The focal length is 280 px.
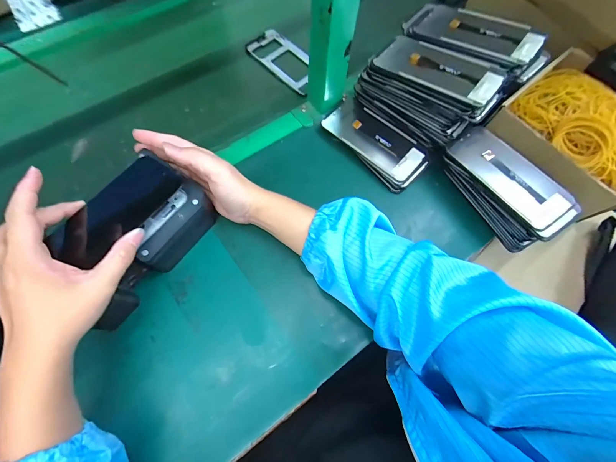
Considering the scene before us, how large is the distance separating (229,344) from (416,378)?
0.21 m

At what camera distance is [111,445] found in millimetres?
252

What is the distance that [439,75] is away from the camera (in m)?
0.36

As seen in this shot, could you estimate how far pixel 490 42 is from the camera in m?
0.37

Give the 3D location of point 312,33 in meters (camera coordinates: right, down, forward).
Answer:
(0.006, -0.250, 0.352)

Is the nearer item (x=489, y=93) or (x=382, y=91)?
(x=489, y=93)

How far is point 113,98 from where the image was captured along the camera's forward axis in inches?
18.82

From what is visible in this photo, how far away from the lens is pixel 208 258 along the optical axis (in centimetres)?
36.6

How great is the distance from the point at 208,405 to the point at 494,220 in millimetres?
432

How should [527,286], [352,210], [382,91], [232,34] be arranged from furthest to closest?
[232,34] → [527,286] → [382,91] → [352,210]

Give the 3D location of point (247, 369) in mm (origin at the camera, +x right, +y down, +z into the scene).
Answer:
(-71, 163, 326)

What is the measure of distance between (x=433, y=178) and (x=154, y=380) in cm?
45.4

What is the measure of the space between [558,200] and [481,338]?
9.90 inches

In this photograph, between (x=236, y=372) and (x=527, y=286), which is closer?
(x=236, y=372)

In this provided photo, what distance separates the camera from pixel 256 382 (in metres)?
0.32

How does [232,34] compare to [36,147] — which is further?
[232,34]

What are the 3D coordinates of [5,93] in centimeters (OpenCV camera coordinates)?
(-49.8, -22.6, 45.9)

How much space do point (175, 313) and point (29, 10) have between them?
647 mm

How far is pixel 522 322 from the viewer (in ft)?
0.75

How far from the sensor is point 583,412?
172 millimetres

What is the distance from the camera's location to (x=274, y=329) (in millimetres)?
342

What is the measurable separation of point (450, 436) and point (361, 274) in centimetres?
15.1

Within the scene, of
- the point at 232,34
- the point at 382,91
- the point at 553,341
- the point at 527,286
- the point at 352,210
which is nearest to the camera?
the point at 553,341
